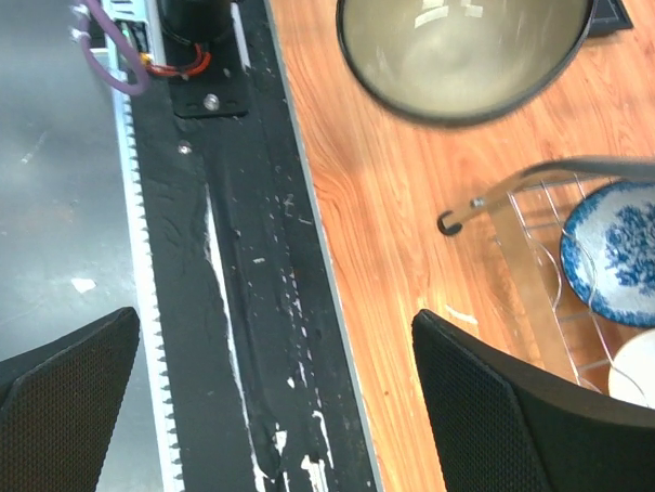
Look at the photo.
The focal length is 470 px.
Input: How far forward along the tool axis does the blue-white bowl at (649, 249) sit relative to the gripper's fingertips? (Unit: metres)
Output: Around 0.18 metres.
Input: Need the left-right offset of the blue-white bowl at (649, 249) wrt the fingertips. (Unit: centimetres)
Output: Right 31 centimetres.
